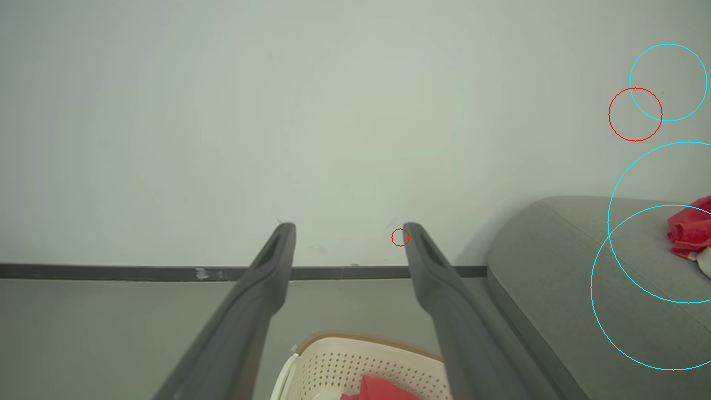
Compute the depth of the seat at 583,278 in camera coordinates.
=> 478 mm from the camera.
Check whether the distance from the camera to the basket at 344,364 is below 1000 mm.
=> yes
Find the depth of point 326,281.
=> The depth is 716 mm.
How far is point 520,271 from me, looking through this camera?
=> 608 mm.
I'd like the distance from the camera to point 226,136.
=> 499 mm.
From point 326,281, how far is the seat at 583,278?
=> Close to 549 mm.
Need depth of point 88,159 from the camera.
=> Estimated at 477 mm.
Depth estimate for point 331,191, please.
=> Roughly 599 mm from the viewpoint.
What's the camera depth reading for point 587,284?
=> Roughly 470 mm from the viewpoint.
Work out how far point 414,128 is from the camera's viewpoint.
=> Roughly 550 mm from the viewpoint.
